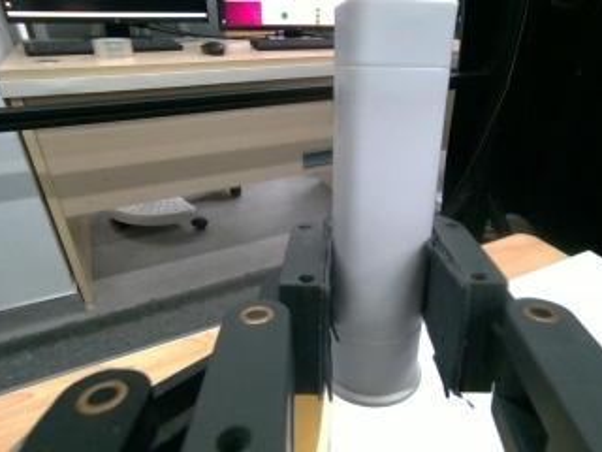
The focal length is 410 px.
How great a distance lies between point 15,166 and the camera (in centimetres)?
110.7

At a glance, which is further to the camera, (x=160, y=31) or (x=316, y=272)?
(x=160, y=31)

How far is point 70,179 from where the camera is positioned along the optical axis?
1203 mm

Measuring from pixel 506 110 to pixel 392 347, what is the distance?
141.6 cm

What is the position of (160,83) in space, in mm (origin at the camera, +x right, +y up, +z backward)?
(-371, 379, -1120)

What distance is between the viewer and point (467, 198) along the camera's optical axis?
143.1cm

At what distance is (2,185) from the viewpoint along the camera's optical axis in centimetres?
111.3

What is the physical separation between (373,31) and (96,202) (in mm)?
1340

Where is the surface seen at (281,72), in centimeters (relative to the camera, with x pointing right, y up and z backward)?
(-5.8, 46.4, -124.3)

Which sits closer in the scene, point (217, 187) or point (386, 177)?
point (386, 177)

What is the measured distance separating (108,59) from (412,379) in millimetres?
1312

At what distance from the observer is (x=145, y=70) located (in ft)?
3.657

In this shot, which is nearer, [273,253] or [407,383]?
[407,383]

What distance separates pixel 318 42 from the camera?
57.25 inches

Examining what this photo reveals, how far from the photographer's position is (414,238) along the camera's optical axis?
8.9 centimetres

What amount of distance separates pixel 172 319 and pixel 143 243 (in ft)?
1.598

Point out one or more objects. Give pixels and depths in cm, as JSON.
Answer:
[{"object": "desk", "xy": [168, 72], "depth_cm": 111.5}, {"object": "white tube", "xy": [392, 189], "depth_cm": 8.5}]

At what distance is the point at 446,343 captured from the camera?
82 mm
